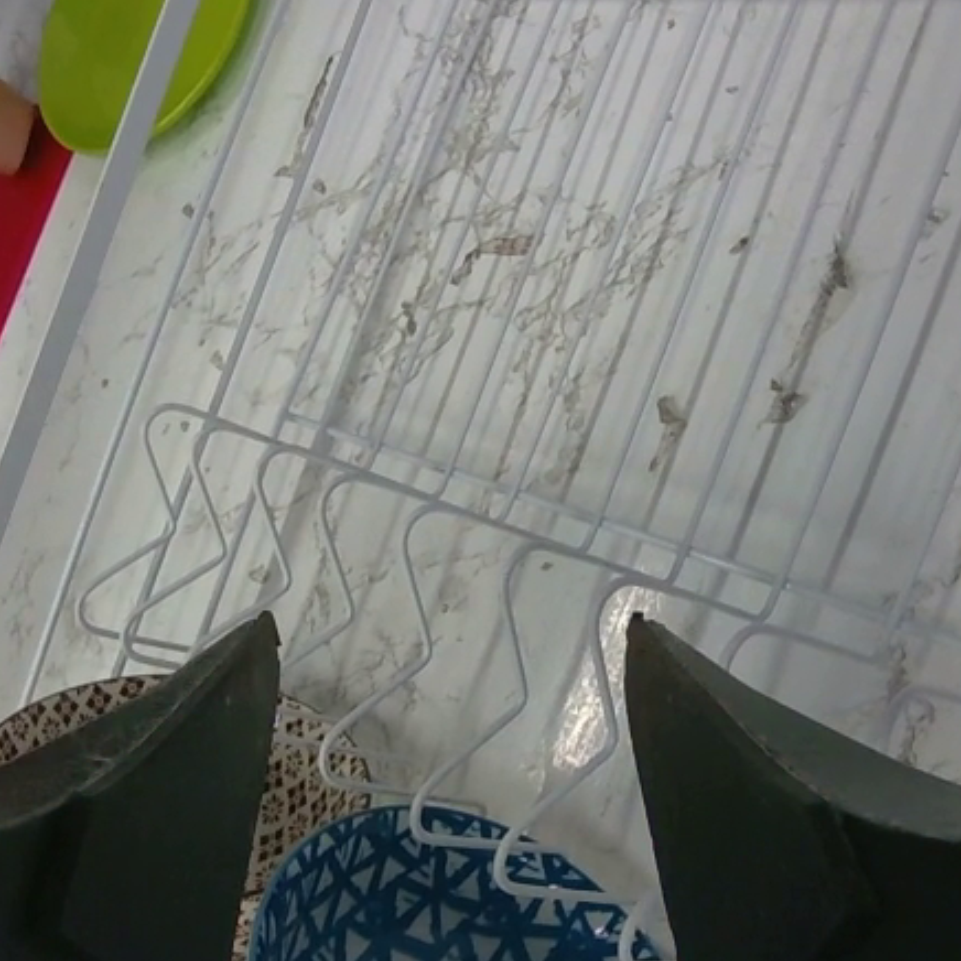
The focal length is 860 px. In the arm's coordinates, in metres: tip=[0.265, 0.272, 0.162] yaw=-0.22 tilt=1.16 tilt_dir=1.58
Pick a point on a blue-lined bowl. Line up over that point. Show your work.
Blue-lined bowl: pixel (389, 940)
Going straight down, the gripper lands at: (669, 680)
Gap right in the picture ≈ -0.072 m
Gap up in the picture ≈ -0.073 m
Picture right, in the arm's axes = (cos(yaw), sin(yaw)) = (cos(-0.22), sin(-0.22)) = (0.976, -0.218)
Picture up, in the arm's axes = (-sin(yaw), cos(yaw)) = (0.218, 0.976)
Move = gap right * picture right + gap up * picture up = -0.072 * (0.976, -0.218) + (-0.073) * (0.218, 0.976) = (-0.086, -0.056) m
Target = tip + move = (0.265, 0.272) + (-0.086, -0.056) = (0.179, 0.216) m
Distance to move = sqrt((-0.086)^2 + (-0.056)^2) = 0.103 m
Lined up before moving (within 0.02 m)? 0.103 >= 0.02, so no
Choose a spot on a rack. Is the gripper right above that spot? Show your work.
Rack: pixel (726, 316)
Going straight down, the gripper lands at: (669, 680)
Gap right in the picture ≈ 0.028 m
Gap up in the picture ≈ 0.118 m
Picture right, in the arm's axes = (cos(yaw), sin(yaw)) = (cos(-0.22), sin(-0.22)) = (0.976, -0.218)
Picture up, in the arm's axes = (-sin(yaw), cos(yaw)) = (0.218, 0.976)
Move = gap right * picture right + gap up * picture up = 0.028 * (0.976, -0.218) + 0.118 * (0.218, 0.976) = (0.053, 0.109) m
Target = tip + move = (0.265, 0.272) + (0.053, 0.109) = (0.318, 0.381) m
Distance to move = sqrt(0.053^2 + 0.109^2) = 0.121 m
Lined up (within 0.02 m)? 0.121 >= 0.02, so no
